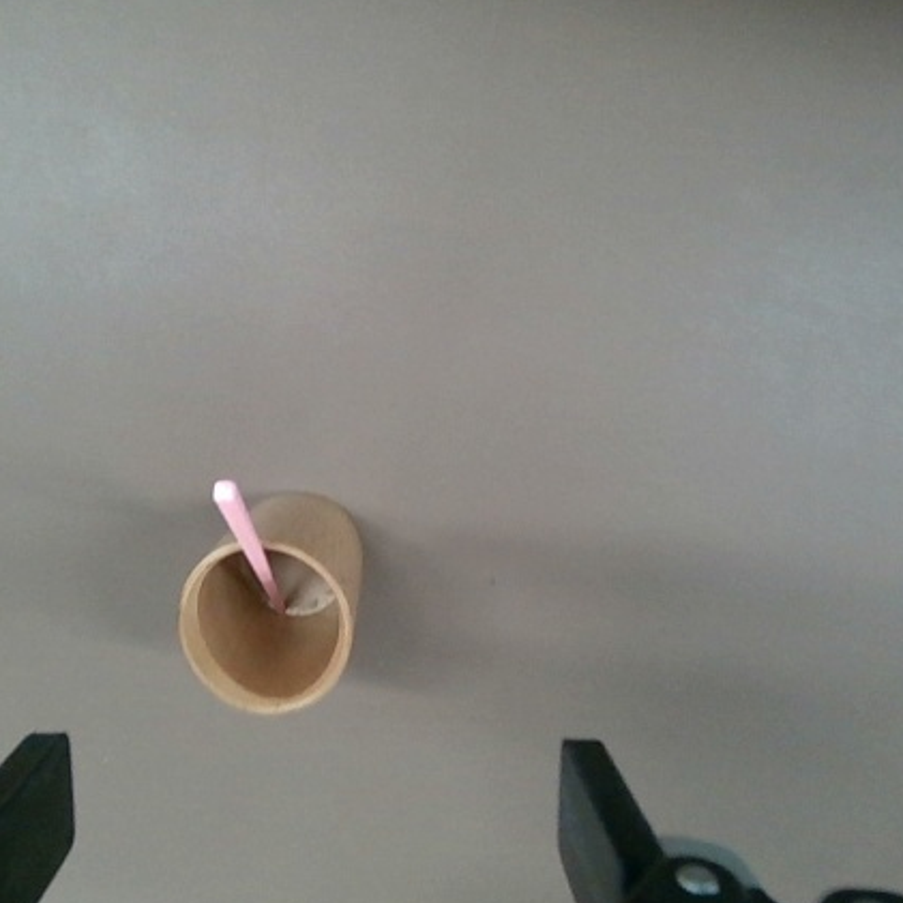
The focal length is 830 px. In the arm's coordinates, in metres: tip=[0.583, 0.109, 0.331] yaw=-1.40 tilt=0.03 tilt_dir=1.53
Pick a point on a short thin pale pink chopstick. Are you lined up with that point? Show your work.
Short thin pale pink chopstick: at (228, 496)
Spot straight below the gripper: (371, 497)
Gap right in the picture: about -0.044 m
Gap up in the picture: about 0.031 m
Picture right, in the arm's axes = (cos(yaw), sin(yaw)) = (cos(-1.40), sin(-1.40)) = (0.170, -0.985)
Picture up, in the arm's axes = (-sin(yaw), cos(yaw)) = (0.985, 0.170)
Move = gap right * picture right + gap up * picture up = -0.044 * (0.170, -0.985) + 0.031 * (0.985, 0.170) = (0.023, 0.049) m
New position = tip + move = (0.583, 0.109) + (0.023, 0.049) = (0.606, 0.158) m
Length of the move = sqrt(0.023^2 + 0.049^2) = 0.054 m
Lined up (within 0.02 m)? 0.054 >= 0.02, so no
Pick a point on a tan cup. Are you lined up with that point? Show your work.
Tan cup: at (271, 661)
Spot straight below the gripper: (371, 497)
Gap right in the picture: about -0.050 m
Gap up in the picture: about -0.073 m
Picture right, in the arm's axes = (cos(yaw), sin(yaw)) = (cos(-1.40), sin(-1.40)) = (0.170, -0.985)
Picture up, in the arm's axes = (-sin(yaw), cos(yaw)) = (0.985, 0.170)
Move = gap right * picture right + gap up * picture up = -0.050 * (0.170, -0.985) + (-0.073) * (0.985, 0.170) = (-0.080, 0.037) m
New position = tip + move = (0.583, 0.109) + (-0.080, 0.037) = (0.503, 0.146) m
Length of the move = sqrt((-0.080)^2 + 0.037^2) = 0.088 m
Lined up (within 0.02 m)? 0.088 >= 0.02, so no
